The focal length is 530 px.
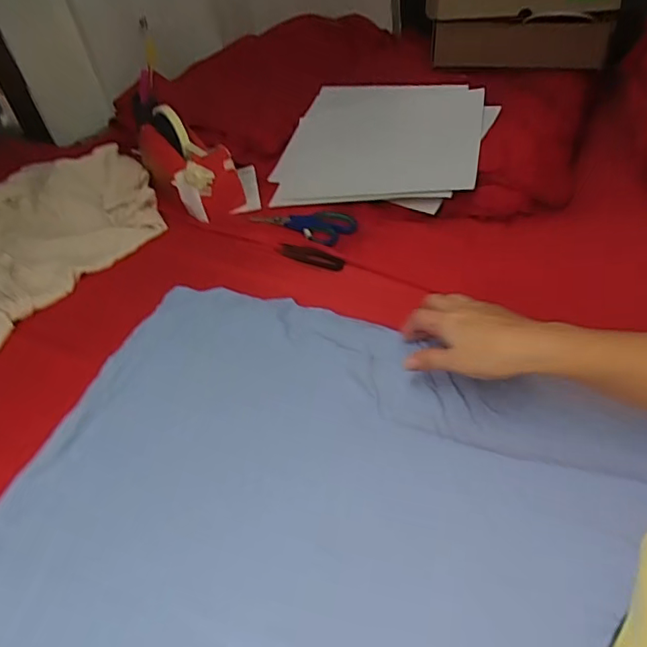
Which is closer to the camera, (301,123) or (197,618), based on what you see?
(197,618)

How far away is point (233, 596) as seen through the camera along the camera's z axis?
0.398 meters

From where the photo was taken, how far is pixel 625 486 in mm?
427

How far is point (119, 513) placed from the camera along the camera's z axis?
1.473 feet

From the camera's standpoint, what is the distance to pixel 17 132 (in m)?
1.194

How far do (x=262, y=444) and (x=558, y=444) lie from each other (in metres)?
0.262

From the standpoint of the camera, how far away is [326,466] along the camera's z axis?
1.521ft

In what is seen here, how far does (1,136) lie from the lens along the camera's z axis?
3.901 ft

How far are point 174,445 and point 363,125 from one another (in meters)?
0.667

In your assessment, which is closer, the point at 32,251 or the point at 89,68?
the point at 32,251

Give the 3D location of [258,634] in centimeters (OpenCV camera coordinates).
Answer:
(-4.6, 22.0, 37.6)

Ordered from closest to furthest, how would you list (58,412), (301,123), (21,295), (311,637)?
1. (311,637)
2. (58,412)
3. (21,295)
4. (301,123)

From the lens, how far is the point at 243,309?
608 mm

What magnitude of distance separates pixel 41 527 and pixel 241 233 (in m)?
0.427

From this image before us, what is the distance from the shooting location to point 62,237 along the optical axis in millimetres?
756

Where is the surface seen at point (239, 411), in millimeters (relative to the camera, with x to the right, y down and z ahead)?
(-81, 85, 514)

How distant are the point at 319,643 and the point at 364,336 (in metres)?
0.287

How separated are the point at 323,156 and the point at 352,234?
36.0cm

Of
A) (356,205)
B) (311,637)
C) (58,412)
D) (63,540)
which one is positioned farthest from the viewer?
(356,205)

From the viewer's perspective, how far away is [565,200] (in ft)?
2.291

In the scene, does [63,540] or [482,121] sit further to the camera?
[482,121]

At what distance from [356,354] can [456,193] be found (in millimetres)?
281

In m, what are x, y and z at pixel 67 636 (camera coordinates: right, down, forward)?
(-0.187, 0.229, 0.389)
